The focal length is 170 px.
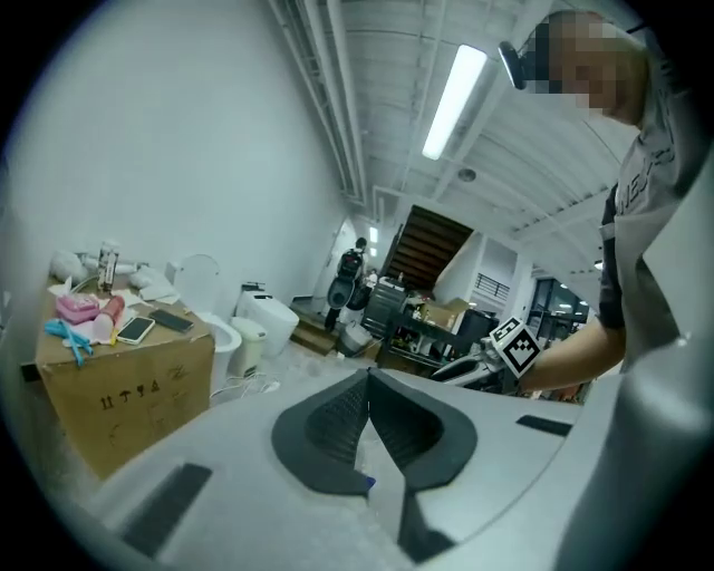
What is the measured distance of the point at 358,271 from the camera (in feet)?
7.283

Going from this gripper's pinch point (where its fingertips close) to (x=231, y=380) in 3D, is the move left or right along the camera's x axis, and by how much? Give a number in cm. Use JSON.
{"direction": "left", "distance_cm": 95.2}

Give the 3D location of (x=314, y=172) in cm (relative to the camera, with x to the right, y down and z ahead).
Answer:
(-60.6, -144.8, 187.1)

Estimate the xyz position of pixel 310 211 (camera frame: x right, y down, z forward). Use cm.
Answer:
(-71.9, -105.2, 221.4)

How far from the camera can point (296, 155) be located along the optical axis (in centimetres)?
144.1

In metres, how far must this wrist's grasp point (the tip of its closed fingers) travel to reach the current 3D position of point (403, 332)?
3.056

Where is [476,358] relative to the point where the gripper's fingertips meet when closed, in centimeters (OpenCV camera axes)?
(21.2, 8.6, 16.1)

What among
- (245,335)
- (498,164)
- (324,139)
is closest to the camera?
(245,335)

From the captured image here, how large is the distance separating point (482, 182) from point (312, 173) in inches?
88.09

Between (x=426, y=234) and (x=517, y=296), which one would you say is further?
(x=426, y=234)

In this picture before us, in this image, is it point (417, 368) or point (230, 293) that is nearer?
point (230, 293)

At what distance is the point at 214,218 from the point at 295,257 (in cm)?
136.9

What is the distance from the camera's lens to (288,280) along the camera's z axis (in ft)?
7.757

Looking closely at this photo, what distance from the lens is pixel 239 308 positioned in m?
1.473

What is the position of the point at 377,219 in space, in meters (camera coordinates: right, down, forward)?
(0.366, -1.528, 3.704)

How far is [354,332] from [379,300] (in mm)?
687

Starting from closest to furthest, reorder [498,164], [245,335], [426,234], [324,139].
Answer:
[245,335], [498,164], [324,139], [426,234]

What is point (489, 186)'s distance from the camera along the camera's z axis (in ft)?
5.791

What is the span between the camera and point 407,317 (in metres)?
1.972

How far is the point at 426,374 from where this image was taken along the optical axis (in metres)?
2.286

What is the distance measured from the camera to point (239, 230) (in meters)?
1.223

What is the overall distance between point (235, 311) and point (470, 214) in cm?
358.3

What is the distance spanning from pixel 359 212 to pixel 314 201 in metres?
1.689

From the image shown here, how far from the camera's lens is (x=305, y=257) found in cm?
260.7

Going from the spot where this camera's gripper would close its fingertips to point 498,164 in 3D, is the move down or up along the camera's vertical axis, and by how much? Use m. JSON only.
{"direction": "up", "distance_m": 1.439}

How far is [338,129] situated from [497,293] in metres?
8.050

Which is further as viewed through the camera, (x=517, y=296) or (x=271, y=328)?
(x=517, y=296)
